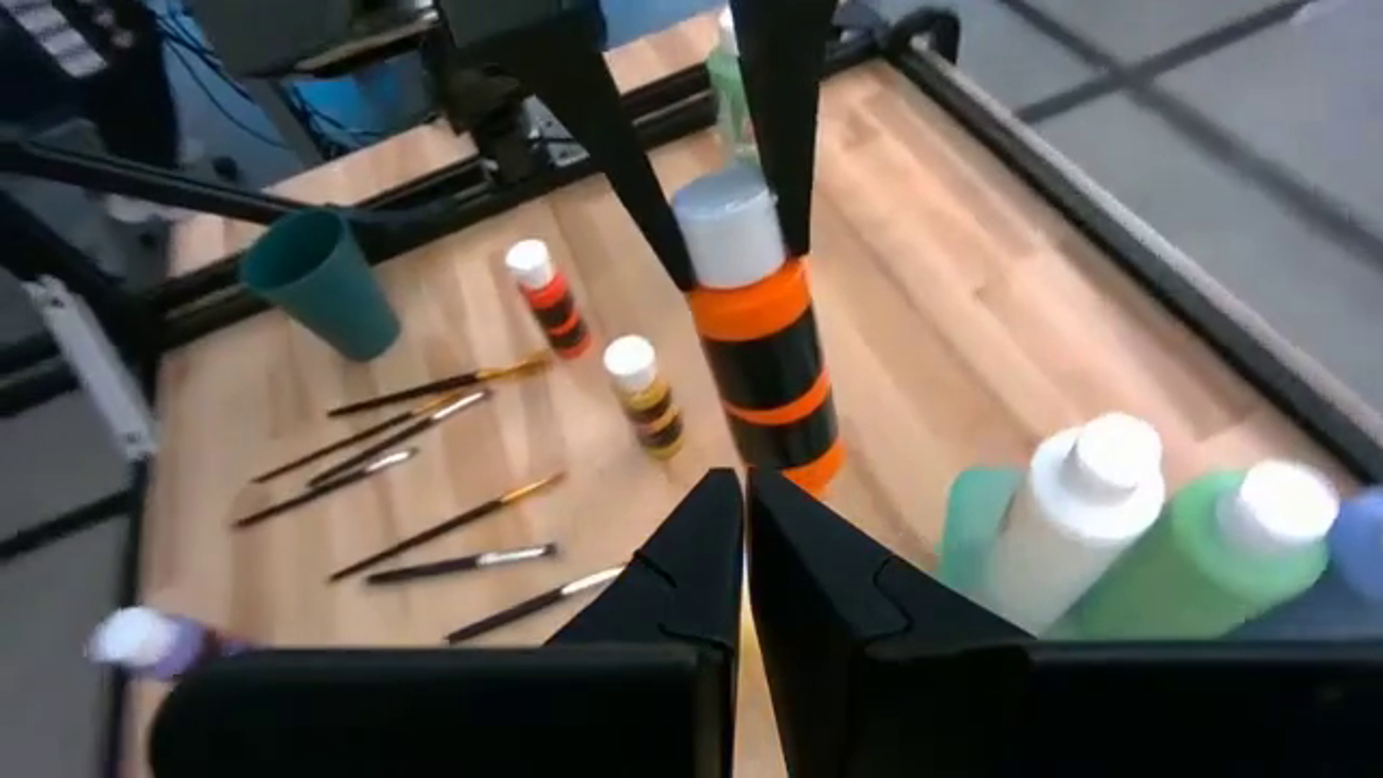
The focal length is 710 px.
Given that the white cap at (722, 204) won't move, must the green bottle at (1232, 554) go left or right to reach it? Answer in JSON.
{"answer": "left"}

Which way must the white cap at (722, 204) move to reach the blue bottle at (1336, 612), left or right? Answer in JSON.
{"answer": "right"}

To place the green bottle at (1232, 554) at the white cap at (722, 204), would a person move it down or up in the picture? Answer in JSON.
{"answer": "up"}

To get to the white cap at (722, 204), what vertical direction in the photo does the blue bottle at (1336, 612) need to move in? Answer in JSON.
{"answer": "up"}

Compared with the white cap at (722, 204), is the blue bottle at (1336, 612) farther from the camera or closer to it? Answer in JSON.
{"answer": "farther"}

